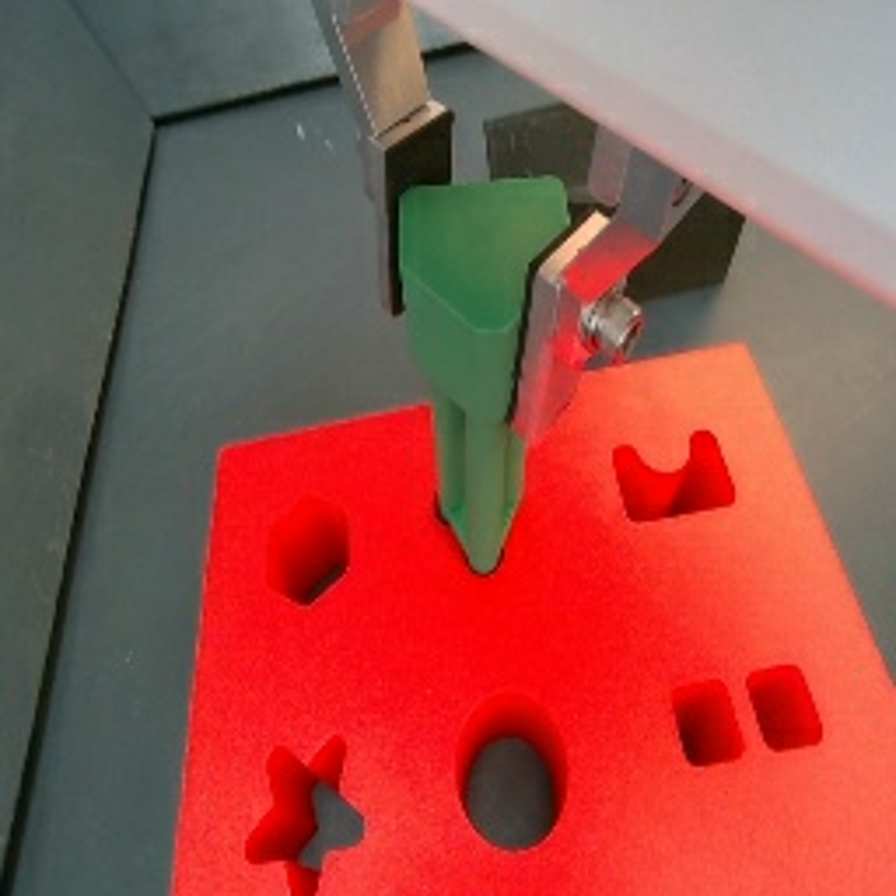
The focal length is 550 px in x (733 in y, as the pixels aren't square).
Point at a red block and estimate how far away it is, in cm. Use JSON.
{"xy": [649, 631], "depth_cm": 18.4}
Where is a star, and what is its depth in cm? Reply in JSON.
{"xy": [309, 813], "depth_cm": 20.6}
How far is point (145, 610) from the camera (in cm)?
26.1
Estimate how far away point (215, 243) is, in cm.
37.0
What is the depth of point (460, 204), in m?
0.135
